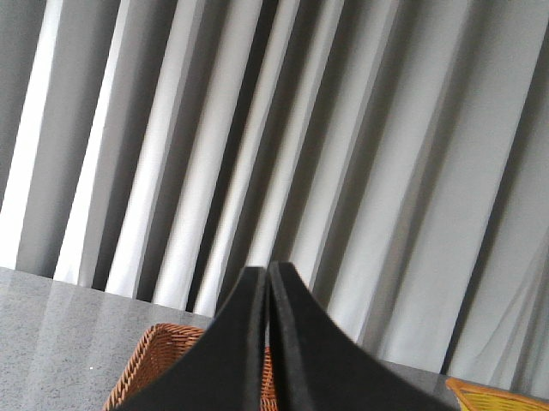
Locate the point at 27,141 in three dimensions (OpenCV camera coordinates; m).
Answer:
(-0.447, -0.081, 0.768)

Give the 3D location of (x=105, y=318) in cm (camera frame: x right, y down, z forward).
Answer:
(-27.7, 21.6, 69.0)

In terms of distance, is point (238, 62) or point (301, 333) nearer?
point (301, 333)

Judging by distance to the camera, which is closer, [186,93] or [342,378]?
[342,378]

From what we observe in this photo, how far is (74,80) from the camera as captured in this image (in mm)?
766

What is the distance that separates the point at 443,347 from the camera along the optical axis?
825 millimetres

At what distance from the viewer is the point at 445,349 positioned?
82.5 cm

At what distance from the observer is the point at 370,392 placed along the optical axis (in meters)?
0.061

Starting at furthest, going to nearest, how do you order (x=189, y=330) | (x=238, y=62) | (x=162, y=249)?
(x=162, y=249)
(x=238, y=62)
(x=189, y=330)

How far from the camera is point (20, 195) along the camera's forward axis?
2.551 feet

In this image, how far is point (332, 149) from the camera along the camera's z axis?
0.799m

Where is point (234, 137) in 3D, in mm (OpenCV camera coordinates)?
(-77, -94, 803)

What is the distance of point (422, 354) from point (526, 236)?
30.5cm

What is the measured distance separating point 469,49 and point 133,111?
64.2 cm

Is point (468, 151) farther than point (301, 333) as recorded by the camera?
Yes

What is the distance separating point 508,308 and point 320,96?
1.812 ft

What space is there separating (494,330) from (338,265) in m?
0.332

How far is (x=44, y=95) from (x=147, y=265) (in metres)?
0.359

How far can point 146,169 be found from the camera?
0.787 meters

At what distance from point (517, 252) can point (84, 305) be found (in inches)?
31.68

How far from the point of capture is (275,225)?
799 millimetres

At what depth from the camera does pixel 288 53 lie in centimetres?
78.5

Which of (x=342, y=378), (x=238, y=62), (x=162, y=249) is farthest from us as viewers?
(x=162, y=249)
